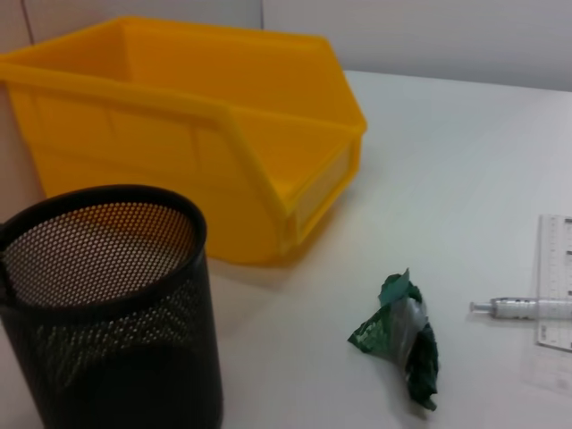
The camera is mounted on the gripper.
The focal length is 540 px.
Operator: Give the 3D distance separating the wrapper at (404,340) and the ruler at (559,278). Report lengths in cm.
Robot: 12.9 cm
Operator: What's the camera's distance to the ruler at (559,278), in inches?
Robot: 13.3 in
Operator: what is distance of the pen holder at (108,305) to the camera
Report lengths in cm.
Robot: 17.2 cm
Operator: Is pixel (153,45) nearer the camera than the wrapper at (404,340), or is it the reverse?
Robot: The wrapper at (404,340)
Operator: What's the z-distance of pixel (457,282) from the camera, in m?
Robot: 0.338 m
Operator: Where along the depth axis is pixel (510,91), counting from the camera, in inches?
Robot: 24.4 in
